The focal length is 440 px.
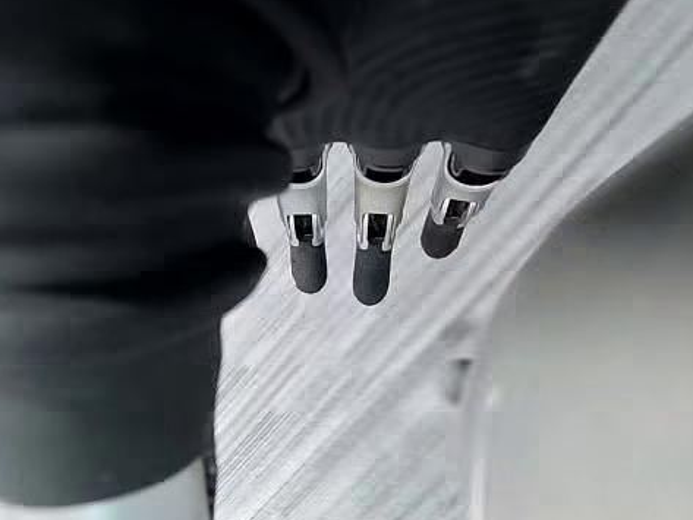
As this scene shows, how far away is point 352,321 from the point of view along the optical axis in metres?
0.658

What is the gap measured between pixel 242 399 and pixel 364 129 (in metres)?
0.712

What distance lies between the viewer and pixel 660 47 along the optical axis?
553 millimetres

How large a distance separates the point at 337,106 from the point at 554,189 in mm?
557

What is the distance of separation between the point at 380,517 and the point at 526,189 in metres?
0.474

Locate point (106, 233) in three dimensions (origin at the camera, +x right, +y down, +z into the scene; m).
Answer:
(-0.025, -0.003, 0.047)

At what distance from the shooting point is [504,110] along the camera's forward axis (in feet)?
0.289

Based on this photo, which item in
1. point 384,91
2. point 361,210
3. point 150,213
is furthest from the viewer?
point 361,210

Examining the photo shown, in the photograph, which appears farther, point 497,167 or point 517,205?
point 517,205

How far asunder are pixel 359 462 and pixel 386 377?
0.126m

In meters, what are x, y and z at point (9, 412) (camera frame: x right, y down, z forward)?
(-0.036, 0.016, 0.045)

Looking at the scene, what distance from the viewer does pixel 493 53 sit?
73mm

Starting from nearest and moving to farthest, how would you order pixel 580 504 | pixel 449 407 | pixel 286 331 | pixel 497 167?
pixel 497 167
pixel 580 504
pixel 449 407
pixel 286 331

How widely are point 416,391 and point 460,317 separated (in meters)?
0.117

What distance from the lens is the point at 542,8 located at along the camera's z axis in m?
0.067

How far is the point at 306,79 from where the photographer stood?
65mm

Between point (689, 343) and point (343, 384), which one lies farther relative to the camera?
point (343, 384)

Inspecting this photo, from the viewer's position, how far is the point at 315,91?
70 millimetres

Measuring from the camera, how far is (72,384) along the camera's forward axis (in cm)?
4.7

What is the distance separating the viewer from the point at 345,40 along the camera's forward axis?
0.211 ft

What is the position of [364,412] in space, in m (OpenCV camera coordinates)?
(0.025, 0.219, 0.611)

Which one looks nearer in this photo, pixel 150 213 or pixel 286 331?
pixel 150 213
